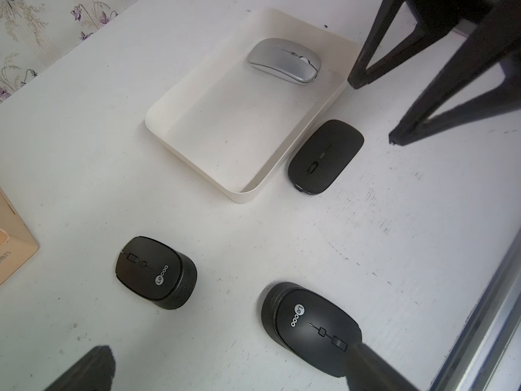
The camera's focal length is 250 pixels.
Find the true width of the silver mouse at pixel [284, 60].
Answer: 6 cm
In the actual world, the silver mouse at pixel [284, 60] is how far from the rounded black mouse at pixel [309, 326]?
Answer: 35 cm
